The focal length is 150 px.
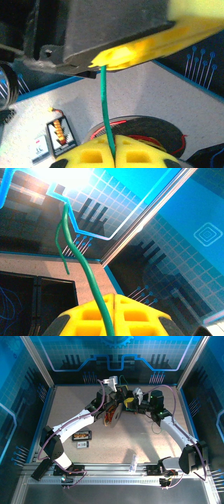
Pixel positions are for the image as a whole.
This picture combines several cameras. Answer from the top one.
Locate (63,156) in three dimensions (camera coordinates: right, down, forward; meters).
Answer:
(-0.022, 0.032, 0.066)

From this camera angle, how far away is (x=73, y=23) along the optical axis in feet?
0.164

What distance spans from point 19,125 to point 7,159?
0.132 metres

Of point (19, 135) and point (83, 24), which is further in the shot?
point (19, 135)

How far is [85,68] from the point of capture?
7.1 centimetres

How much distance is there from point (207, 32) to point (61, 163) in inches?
2.98

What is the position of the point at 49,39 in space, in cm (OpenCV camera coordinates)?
(-2.7, -1.9, 6.5)

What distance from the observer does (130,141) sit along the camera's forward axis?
0.259ft

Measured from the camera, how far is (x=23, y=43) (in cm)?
6.3

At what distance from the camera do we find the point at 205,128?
1.370 feet

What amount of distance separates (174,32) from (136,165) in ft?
0.168

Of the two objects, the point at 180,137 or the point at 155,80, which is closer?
the point at 180,137

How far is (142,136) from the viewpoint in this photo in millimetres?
254

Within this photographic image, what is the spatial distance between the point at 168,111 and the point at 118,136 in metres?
0.448

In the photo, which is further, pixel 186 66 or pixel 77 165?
pixel 186 66

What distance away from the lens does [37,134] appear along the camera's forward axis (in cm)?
49.6

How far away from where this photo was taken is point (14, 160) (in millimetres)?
425
